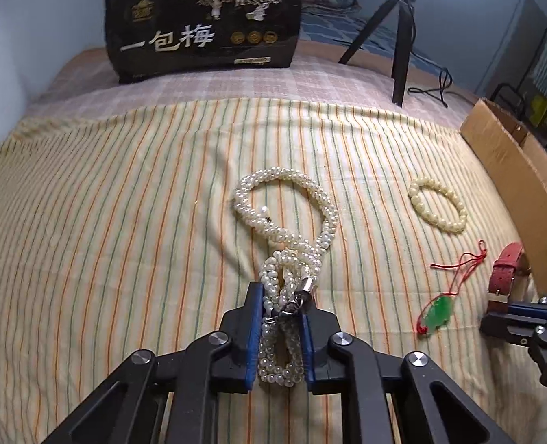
Input: Compare the depth of the point at (470, 201) and the point at (345, 94). Which is farther? Reply in plain English.
Output: Comparing the point at (470, 201) with the point at (345, 94), the object at greater depth is the point at (345, 94).
Input: Compare the depth of the point at (143, 320) and the point at (192, 239). Which is farther? Reply in plain English.
Output: Comparing the point at (143, 320) with the point at (192, 239), the object at greater depth is the point at (192, 239).
Input: Compare the depth of the point at (293, 258) and the point at (457, 225). Which is farther? Reply in plain English.
Output: Comparing the point at (293, 258) with the point at (457, 225), the object at greater depth is the point at (457, 225).
